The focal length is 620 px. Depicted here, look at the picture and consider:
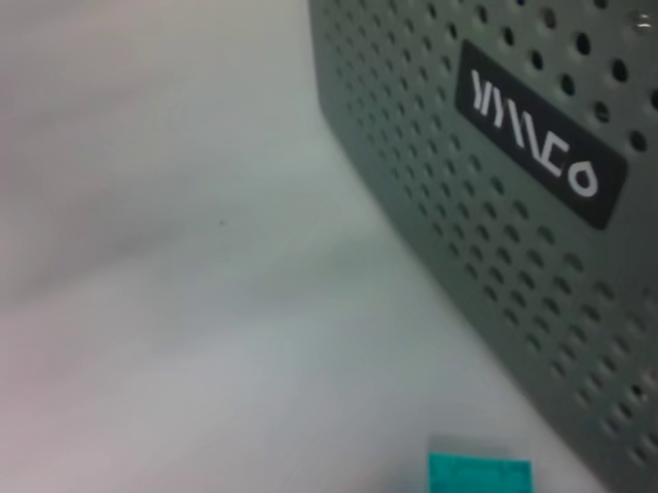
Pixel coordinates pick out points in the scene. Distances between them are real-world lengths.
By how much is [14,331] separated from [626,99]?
0.732 feet

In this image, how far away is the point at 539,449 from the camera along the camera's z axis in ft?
0.683

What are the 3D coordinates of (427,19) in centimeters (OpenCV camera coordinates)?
(2.5, -6.4, 17.3)

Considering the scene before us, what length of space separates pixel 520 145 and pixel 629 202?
3.3cm

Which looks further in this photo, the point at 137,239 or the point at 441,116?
the point at 137,239

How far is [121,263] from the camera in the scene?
0.259 meters

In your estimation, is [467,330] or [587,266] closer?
[587,266]

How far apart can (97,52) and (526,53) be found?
0.276m

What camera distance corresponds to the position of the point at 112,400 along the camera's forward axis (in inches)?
8.76

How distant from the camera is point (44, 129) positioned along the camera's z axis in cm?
30.8

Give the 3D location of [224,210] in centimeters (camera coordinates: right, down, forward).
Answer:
(-4.9, -1.7, 27.5)

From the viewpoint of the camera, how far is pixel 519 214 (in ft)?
0.553

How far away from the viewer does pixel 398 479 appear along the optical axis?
20.4 cm

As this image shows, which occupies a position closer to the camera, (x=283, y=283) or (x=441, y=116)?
(x=441, y=116)

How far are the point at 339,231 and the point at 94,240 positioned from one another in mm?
104

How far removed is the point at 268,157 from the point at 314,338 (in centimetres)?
9.9

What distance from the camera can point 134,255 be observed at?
26.1 cm

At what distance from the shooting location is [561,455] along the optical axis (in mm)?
206

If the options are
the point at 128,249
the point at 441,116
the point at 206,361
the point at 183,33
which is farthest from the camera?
the point at 183,33

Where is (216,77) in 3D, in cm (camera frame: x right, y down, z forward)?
(-6.3, -9.1, 33.0)

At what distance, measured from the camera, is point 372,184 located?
264mm

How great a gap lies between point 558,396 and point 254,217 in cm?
14.4

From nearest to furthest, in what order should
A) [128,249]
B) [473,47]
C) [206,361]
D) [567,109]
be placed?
1. [567,109]
2. [473,47]
3. [206,361]
4. [128,249]
